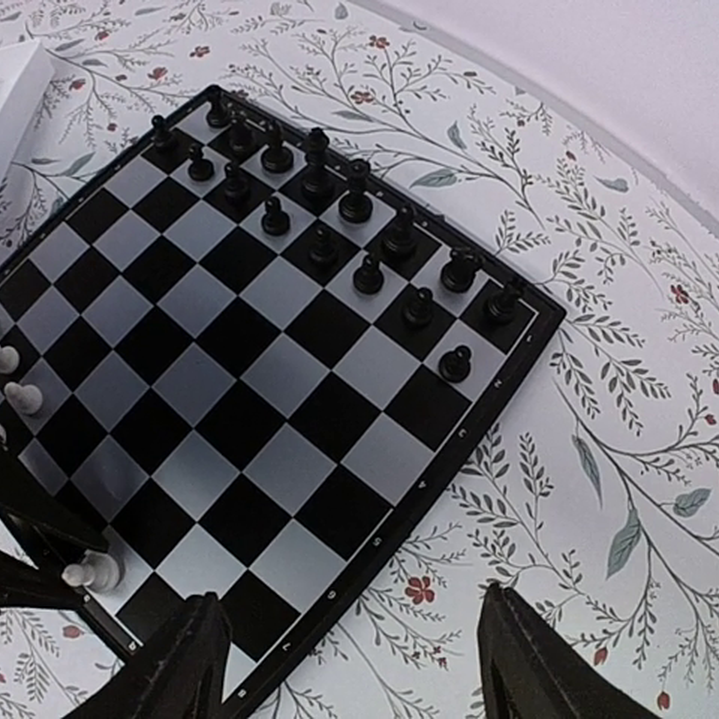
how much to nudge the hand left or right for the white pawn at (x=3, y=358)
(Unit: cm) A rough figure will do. 19 centimetres to the left
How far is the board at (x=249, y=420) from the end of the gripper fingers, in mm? around 151 millimetres
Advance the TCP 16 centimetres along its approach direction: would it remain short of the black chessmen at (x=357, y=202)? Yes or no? yes
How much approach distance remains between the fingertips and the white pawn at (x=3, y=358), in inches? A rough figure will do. around 6 inches
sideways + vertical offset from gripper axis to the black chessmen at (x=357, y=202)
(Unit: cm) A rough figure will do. 1 centimetre to the right, then 5 centimetres up
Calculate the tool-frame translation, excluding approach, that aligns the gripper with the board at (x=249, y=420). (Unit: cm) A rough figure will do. 4 centimetres to the left / 4 centimetres down
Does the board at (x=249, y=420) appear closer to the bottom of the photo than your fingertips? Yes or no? no
